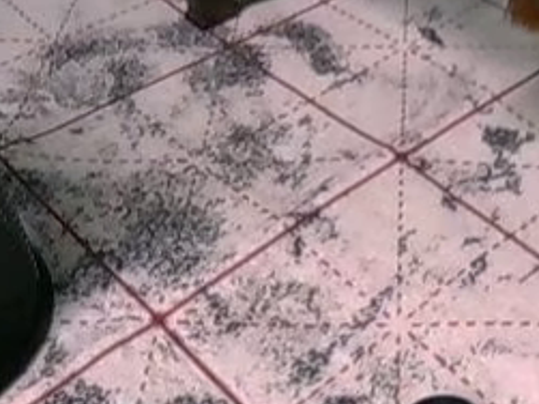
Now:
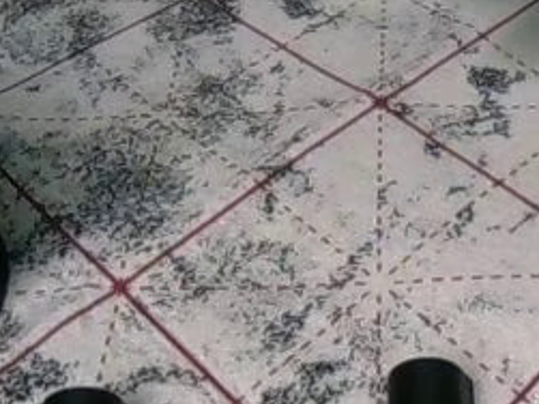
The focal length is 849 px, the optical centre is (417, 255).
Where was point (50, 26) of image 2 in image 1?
[92, 73]
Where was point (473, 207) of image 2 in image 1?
[486, 257]
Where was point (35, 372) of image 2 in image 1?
[79, 397]
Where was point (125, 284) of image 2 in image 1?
[163, 318]
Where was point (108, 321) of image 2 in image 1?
[147, 351]
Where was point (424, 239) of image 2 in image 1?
[440, 286]
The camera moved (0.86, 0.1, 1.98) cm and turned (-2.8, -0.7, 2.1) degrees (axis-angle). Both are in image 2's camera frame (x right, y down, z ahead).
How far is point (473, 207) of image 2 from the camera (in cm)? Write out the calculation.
Match in image 1: (486, 257)
Lens distortion: small
With the camera's turn undone = (486, 257) rotated by (2.8, 0.7, -2.1) degrees = (496, 213)
Disparity in x = 496 − 473 = 23 px
Pixels from centre = 496 − 417 = 79 px
Depth = (focal length × move right − pixels from centre × move ahead) / disparity = (849 × 0.86 − 79 × 1.98) / 23 = (730.14 − 156.42) / 23 = 573.72 / 23 = 24.9 cm
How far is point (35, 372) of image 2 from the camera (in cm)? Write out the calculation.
Match in image 1: (79, 397)
Lens distortion: small
With the camera's turn undone = (79, 397) rotated by (2.8, 0.7, -2.1) degrees = (98, 366)
Disparity in x = 98 − 35 = 63 px
Pixels from centre = 98 − 417 = -319 px
Depth = (focal length × move right − pixels from centre × move ahead) / disparity = (849 × 0.86 − (-319) × 1.98) / 63 = (730.14 − (-631.62)) / 63 = 1361.76 / 63 = 21.6 cm
